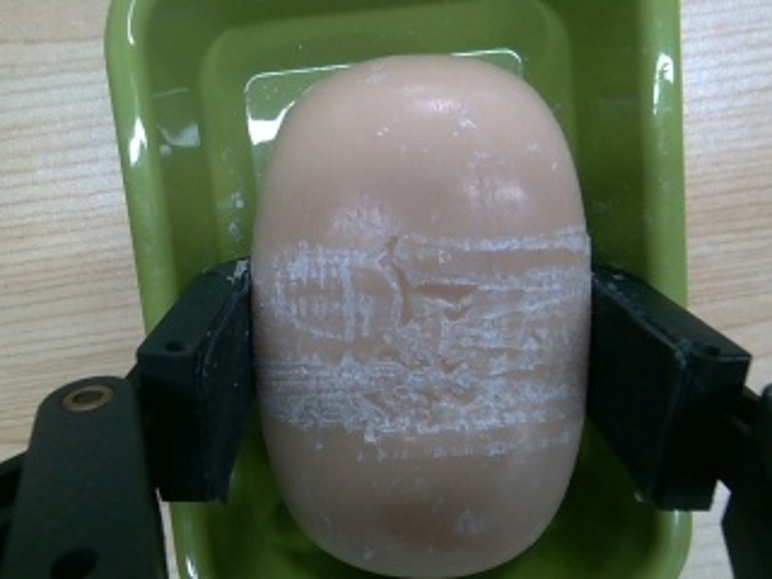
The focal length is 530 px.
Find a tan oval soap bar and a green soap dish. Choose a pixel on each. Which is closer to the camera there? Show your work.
Tan oval soap bar: pixel (420, 247), depth ≈ 7.0 cm
Green soap dish: pixel (215, 61), depth ≈ 11.2 cm
Compare the depths: 7.0 < 11.2
Closer to the camera: tan oval soap bar
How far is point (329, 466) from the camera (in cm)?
7.5
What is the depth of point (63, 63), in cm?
12.0
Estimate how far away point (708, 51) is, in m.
0.116
